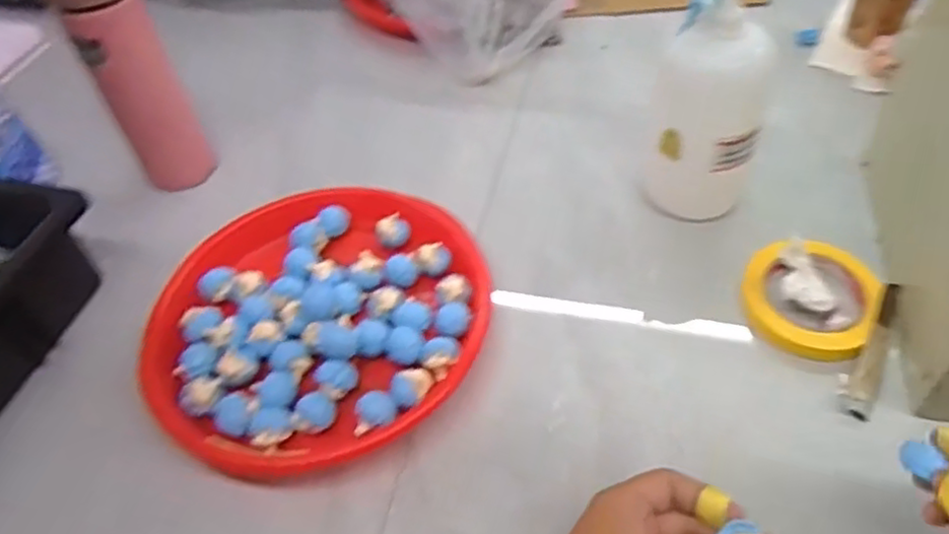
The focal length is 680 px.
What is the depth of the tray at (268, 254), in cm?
53.9
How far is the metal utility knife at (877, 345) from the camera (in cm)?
51.7
